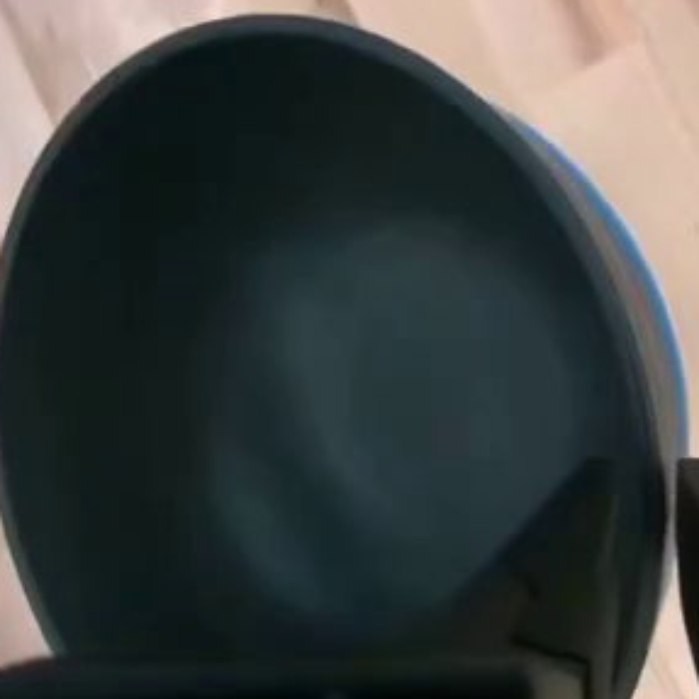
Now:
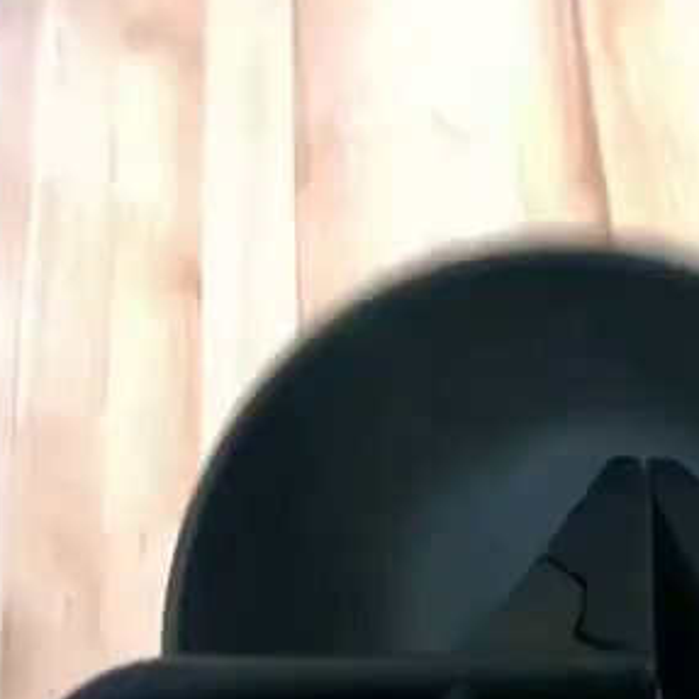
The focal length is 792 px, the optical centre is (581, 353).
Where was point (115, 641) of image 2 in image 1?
hidden
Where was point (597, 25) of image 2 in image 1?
out of view
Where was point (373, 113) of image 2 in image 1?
[91, 7]
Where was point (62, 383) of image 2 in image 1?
out of view
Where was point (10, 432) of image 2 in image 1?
out of view
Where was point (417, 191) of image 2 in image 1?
hidden
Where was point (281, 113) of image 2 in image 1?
out of view
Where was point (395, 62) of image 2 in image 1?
out of view
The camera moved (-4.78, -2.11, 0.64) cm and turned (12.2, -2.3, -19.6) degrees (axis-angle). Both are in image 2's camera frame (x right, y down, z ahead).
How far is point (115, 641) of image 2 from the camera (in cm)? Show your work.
Match in image 1: hidden, so can't triangulate
Depth ≈ 31.4 cm
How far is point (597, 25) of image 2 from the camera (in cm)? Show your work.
Match in image 1: out of view, so can't triangulate
Depth ≈ 34.0 cm
